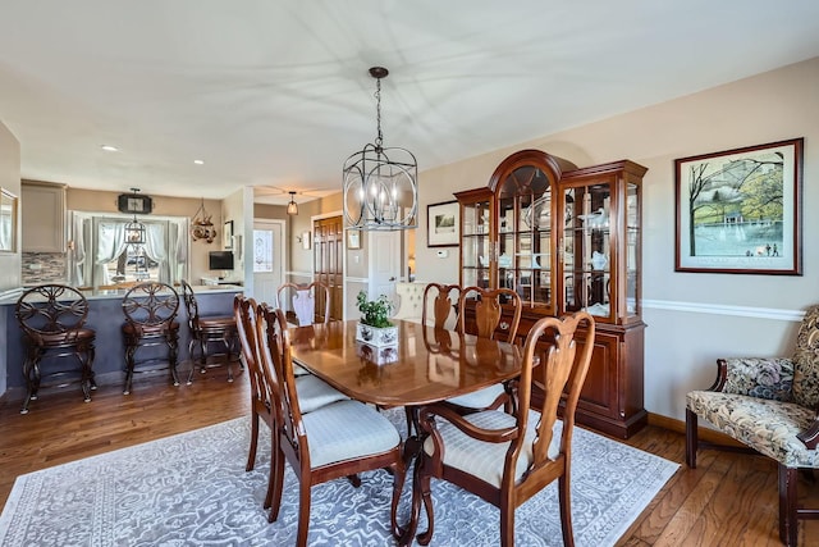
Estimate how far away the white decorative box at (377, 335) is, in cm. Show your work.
Edges: (356, 334), (398, 337)
True size ~ 25.9 cm
Apparent size = sqrt((398 - 356)**2 + (337 - 334)**2) = 42 px
Focal length ~ 390 px
Distance = focal length * true size / apparent size = 390 * 25.9 / 42 = 240.5 cm
